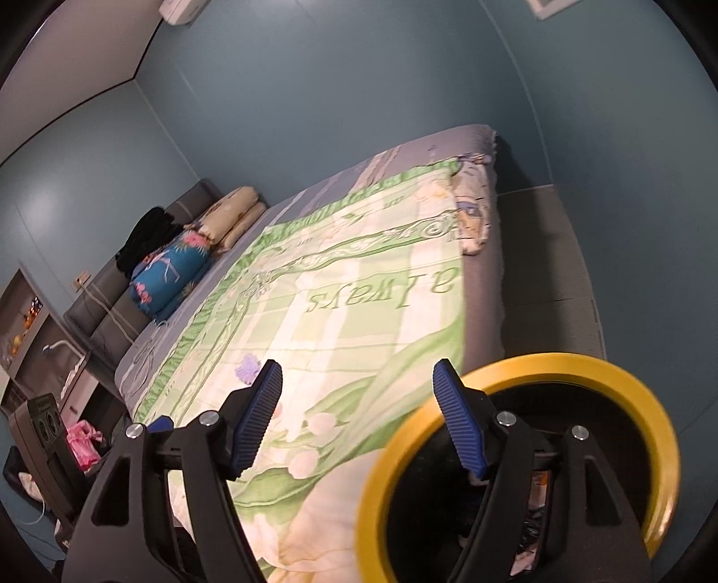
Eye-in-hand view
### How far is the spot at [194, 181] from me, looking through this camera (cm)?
226.0 centimetres or so.

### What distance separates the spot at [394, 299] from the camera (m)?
Roughly 0.480 metres.

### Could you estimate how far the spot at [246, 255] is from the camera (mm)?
Roughly 1284 millimetres from the viewpoint.

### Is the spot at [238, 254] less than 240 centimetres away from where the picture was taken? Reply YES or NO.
YES.

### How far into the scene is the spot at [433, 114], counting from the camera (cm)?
I'd say 125.2 centimetres.

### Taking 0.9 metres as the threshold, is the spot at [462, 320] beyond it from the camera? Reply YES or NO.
NO.

